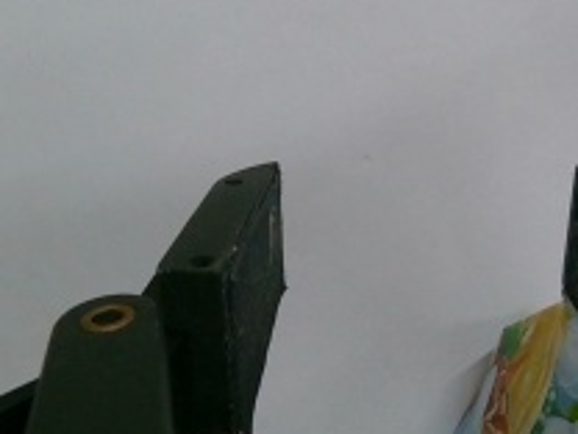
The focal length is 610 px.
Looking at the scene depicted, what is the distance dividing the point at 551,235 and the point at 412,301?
87 millimetres

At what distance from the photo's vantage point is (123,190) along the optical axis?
22.1cm

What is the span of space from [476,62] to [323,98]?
10.0cm

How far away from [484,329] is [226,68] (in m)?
0.153

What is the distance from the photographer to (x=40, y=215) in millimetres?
208

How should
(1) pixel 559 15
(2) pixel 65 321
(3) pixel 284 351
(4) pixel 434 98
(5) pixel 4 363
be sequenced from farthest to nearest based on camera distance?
(1) pixel 559 15, (4) pixel 434 98, (3) pixel 284 351, (5) pixel 4 363, (2) pixel 65 321

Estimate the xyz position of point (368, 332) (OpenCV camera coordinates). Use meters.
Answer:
(0.030, 0.042, 0.220)

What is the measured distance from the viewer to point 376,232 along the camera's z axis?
0.242 m

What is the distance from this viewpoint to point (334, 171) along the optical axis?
0.822 feet

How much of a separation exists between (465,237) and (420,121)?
62 millimetres

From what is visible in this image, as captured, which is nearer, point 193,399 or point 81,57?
point 193,399

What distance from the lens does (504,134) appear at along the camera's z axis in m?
0.291

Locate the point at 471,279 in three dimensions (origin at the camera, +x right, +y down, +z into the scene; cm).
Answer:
(7.6, 2.6, 24.4)

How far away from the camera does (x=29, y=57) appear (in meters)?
0.237

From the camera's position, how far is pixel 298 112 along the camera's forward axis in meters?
0.260

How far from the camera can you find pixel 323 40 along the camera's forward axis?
0.286 m

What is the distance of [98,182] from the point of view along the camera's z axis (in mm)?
220

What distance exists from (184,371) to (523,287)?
0.674 ft

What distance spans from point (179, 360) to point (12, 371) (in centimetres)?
12.7

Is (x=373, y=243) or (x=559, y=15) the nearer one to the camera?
(x=373, y=243)

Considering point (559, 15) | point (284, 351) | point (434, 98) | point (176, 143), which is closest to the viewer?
point (284, 351)

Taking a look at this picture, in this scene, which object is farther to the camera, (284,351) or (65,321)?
(284,351)

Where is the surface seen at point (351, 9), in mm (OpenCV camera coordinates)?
(32, -105, 302)
